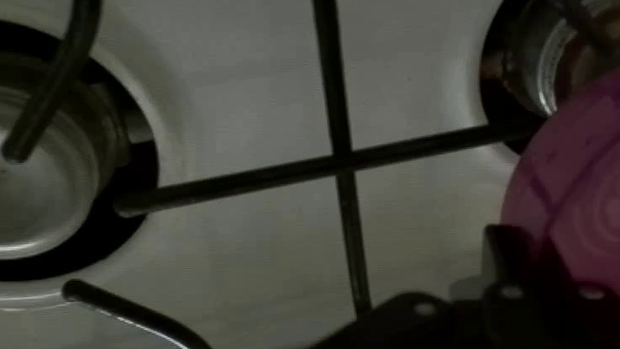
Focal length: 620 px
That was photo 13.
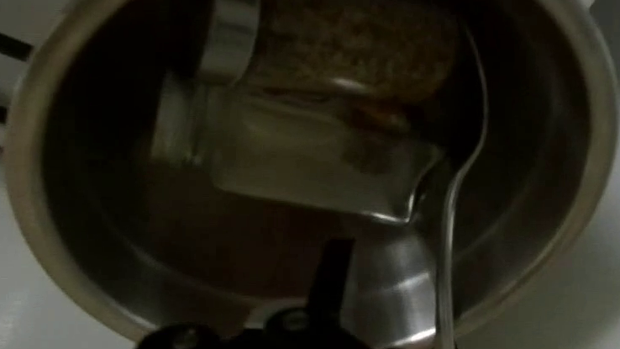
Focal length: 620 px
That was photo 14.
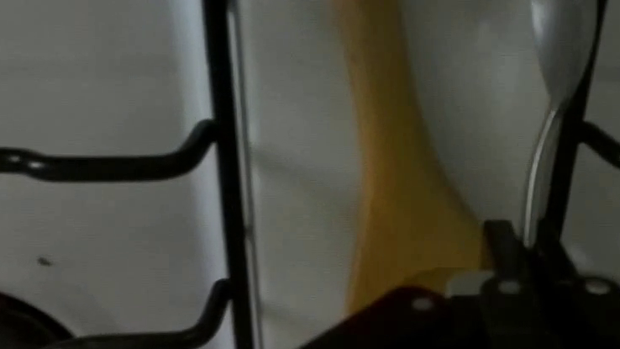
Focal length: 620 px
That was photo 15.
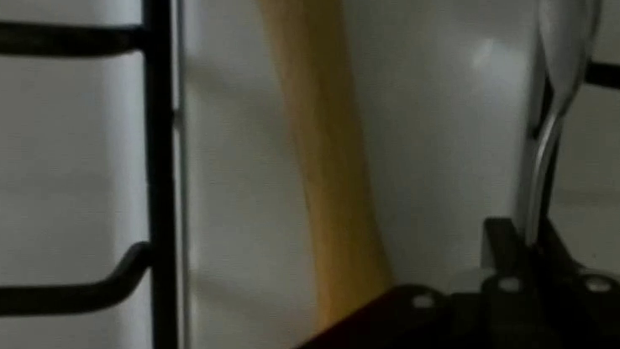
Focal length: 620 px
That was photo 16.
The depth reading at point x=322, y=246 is 167 mm.
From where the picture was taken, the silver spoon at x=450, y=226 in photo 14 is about 233 mm away.
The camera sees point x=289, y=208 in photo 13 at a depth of 260 mm.
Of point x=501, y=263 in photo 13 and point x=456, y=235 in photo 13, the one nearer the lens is point x=501, y=263 in photo 13.
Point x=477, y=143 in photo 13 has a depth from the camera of 201 mm.
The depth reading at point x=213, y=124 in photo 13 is 237 mm.
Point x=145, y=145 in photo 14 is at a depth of 225 mm.
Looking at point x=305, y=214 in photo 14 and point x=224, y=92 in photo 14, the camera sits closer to point x=224, y=92 in photo 14.
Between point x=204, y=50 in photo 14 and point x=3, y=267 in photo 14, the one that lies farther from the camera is point x=3, y=267 in photo 14.
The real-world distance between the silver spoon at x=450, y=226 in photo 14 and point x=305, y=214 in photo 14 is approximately 61 mm.
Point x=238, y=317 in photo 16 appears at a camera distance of 184 mm.
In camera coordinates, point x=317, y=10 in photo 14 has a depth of 196 mm.
